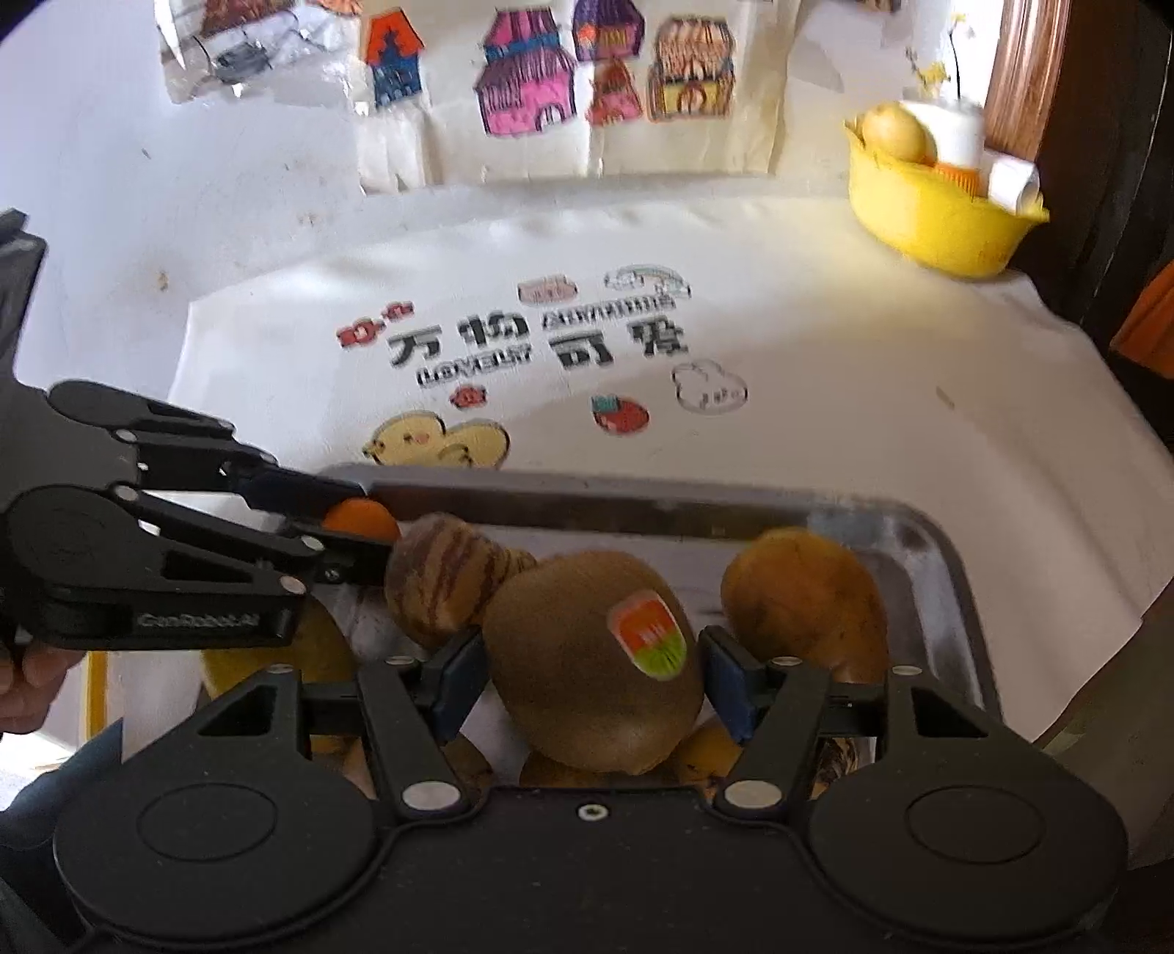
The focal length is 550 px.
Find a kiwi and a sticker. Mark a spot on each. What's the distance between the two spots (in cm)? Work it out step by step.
Kiwi: pixel (577, 697), depth ≈ 11.0 cm
Sticker: pixel (642, 624), depth ≈ 11.5 cm
Offset across the image ≈ 2.0 cm
Depth offset = 11.5 - 11.0 = 0.5 cm
Distance = sqrt(offset across the image^2 + depth offset^2) = sqrt(2.0^2 + 0.5^2) = 2.1 cm
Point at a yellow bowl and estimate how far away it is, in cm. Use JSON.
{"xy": [915, 210], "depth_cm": 34.2}
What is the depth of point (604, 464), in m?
0.25
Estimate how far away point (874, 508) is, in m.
0.22
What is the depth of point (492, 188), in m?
0.39
